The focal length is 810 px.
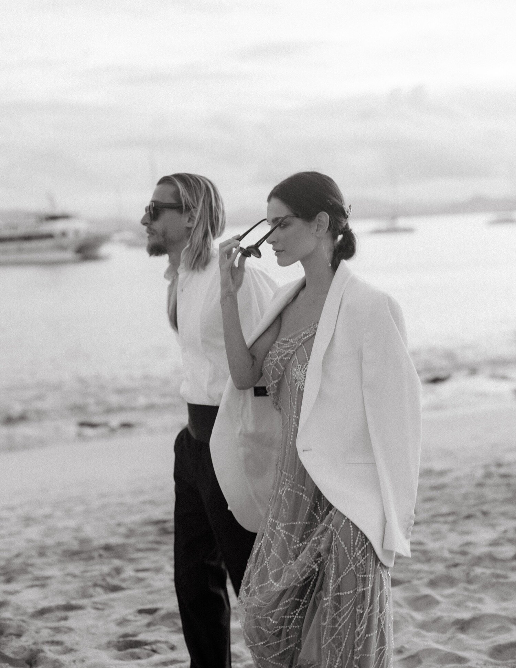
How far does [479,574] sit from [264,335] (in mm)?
2459

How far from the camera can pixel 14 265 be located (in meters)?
62.6

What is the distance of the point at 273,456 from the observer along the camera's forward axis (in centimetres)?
281

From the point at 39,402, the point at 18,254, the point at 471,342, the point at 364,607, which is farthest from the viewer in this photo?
the point at 18,254

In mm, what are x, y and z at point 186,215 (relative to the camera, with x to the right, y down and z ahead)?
(-276, -462, 3145)

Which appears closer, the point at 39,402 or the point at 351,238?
the point at 351,238

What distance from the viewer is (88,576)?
4672 mm

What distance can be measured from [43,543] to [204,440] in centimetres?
286

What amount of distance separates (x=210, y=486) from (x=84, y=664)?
121 centimetres

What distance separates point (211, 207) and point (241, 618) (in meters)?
1.54

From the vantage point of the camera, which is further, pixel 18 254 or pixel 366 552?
pixel 18 254

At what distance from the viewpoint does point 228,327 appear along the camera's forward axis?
2574 mm

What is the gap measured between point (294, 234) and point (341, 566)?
0.98 meters

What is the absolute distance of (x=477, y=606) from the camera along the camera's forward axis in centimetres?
394

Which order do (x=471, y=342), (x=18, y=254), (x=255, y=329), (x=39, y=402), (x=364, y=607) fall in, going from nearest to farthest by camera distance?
(x=364, y=607) < (x=255, y=329) < (x=39, y=402) < (x=471, y=342) < (x=18, y=254)

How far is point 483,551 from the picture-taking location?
15.5ft

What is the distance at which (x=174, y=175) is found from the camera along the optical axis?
124 inches

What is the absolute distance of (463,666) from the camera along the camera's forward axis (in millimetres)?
3352

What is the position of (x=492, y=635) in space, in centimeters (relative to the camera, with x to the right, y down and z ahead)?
(105, 135, 364)

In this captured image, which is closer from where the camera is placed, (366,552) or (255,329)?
(366,552)

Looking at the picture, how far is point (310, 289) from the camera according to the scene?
2.55 meters

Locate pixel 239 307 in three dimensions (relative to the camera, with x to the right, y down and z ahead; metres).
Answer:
(-0.07, -0.10, 3.01)

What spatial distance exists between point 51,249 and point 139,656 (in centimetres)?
6297
